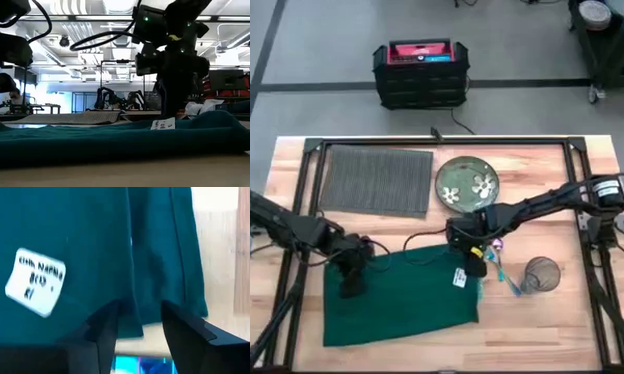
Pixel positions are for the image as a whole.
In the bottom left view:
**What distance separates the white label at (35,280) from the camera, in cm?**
11.9 cm

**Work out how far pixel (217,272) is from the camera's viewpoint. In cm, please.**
11.4 cm

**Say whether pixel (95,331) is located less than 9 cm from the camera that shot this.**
Yes

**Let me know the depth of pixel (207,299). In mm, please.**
116 mm

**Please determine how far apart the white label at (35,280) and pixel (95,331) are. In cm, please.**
7.6 cm

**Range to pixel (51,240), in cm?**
11.4 cm

